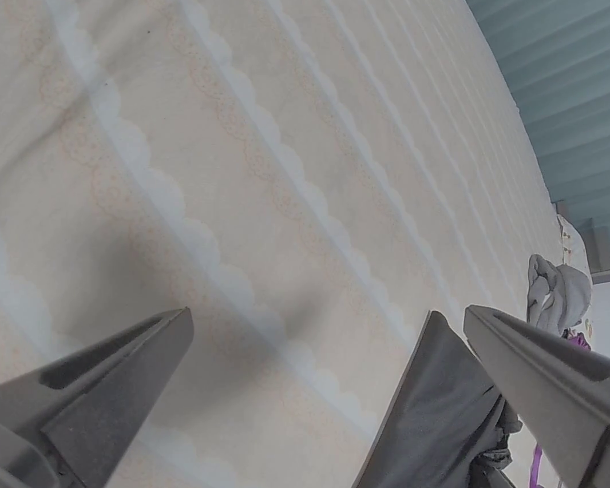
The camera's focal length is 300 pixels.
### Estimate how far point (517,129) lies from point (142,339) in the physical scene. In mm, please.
1073 mm.

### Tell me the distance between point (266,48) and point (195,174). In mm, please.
109 mm.

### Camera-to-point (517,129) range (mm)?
768 mm.

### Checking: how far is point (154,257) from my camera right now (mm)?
129 mm.

